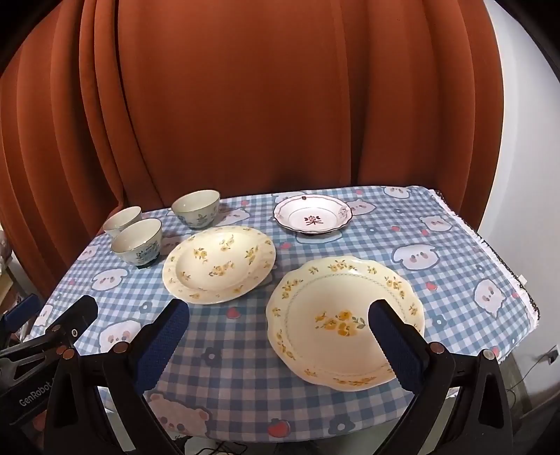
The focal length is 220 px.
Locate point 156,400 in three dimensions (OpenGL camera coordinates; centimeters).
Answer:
(-15.7, -20.7, -18.5)

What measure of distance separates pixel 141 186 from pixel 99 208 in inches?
9.14

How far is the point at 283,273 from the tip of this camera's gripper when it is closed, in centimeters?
24.3

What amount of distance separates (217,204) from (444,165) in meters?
0.719

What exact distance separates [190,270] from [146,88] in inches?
20.07

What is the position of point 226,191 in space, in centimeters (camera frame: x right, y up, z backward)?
(-15.5, 14.7, -62.9)

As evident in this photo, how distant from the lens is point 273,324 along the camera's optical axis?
25.2 cm

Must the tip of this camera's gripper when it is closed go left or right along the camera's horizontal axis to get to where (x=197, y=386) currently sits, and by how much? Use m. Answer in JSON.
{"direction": "left", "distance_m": 0.103}

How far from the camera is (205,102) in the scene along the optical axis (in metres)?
0.453

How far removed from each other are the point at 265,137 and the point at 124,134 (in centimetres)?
41.9

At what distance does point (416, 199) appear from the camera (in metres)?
0.569

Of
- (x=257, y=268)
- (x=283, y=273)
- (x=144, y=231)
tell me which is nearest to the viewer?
(x=257, y=268)

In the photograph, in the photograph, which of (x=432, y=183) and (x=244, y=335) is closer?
(x=244, y=335)

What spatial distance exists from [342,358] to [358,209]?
0.404m

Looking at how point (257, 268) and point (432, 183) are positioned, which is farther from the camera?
point (432, 183)

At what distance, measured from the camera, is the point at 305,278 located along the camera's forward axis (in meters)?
0.323

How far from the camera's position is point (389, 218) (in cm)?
49.5

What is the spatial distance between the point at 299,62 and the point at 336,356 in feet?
1.991

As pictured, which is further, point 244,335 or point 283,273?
point 283,273

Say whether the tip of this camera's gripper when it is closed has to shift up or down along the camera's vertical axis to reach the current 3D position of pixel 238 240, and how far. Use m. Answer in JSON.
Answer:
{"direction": "up", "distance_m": 0.035}

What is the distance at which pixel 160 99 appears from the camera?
0.425 m

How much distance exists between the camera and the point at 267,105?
473 mm

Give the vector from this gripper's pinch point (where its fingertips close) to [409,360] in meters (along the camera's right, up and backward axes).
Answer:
(0.050, -0.010, 0.067)

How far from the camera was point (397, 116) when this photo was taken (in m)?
0.492

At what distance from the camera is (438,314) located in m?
0.259

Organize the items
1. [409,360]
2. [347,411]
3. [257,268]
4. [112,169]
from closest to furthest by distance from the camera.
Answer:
[409,360]
[347,411]
[257,268]
[112,169]

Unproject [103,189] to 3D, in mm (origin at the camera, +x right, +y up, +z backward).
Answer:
(-639, 186, -579)
